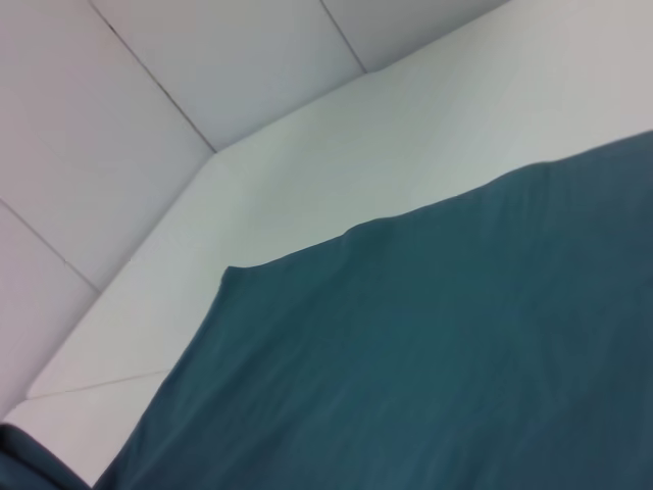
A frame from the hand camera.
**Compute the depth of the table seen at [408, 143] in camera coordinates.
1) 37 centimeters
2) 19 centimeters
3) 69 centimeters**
3) 69 centimeters

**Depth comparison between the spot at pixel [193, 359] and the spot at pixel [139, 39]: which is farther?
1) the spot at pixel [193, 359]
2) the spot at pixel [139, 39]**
2) the spot at pixel [139, 39]

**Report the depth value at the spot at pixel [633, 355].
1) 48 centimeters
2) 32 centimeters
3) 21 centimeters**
2) 32 centimeters

